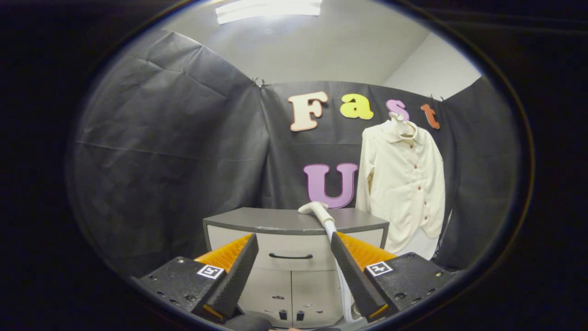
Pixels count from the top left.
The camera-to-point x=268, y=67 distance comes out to 1680 mm.
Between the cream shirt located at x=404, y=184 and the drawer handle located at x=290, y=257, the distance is 494 mm.
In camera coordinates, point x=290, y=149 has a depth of 916 mm.
